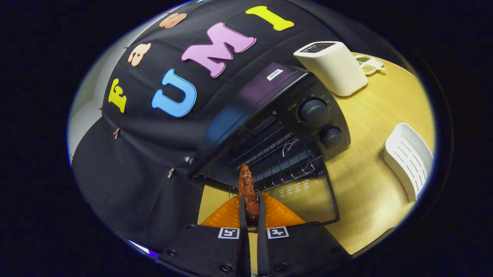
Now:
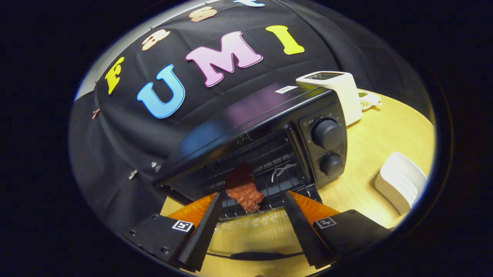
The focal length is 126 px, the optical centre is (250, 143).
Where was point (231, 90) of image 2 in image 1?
[238, 74]
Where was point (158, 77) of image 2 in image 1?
[163, 83]
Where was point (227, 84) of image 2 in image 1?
[231, 70]
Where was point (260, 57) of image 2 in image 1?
[253, 39]
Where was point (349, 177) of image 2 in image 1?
[358, 147]
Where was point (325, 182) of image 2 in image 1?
[333, 153]
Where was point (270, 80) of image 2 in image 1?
[270, 59]
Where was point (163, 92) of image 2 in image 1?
[175, 93]
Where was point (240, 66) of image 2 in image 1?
[237, 52]
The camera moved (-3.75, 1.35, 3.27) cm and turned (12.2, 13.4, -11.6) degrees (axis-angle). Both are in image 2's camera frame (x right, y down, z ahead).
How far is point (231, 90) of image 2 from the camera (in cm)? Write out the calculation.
In image 1: (238, 74)
Lens distortion: too large to triangulate
Estimated depth ~ 60.0 cm
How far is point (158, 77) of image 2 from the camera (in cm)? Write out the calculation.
In image 1: (163, 83)
Lens distortion: too large to triangulate
Estimated depth ~ 48.9 cm
